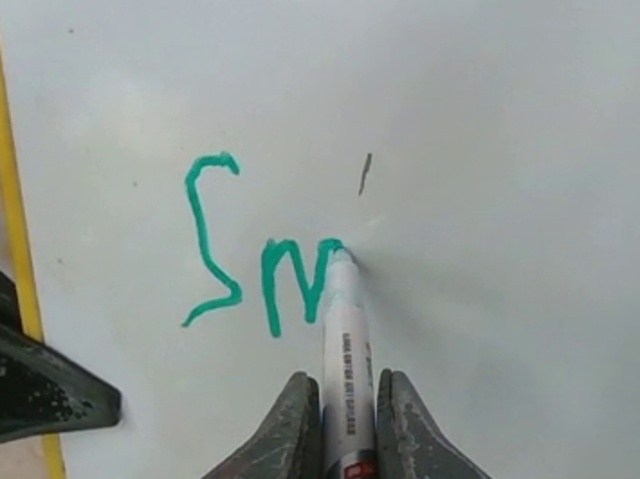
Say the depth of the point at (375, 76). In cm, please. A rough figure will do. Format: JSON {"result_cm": 18}
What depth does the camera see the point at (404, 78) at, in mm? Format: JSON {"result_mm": 177}
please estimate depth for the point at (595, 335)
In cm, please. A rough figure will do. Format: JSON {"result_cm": 19}
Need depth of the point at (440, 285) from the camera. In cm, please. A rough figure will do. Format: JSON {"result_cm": 20}
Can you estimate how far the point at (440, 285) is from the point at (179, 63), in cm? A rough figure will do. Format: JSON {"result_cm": 8}
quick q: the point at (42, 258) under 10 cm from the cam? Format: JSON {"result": false}
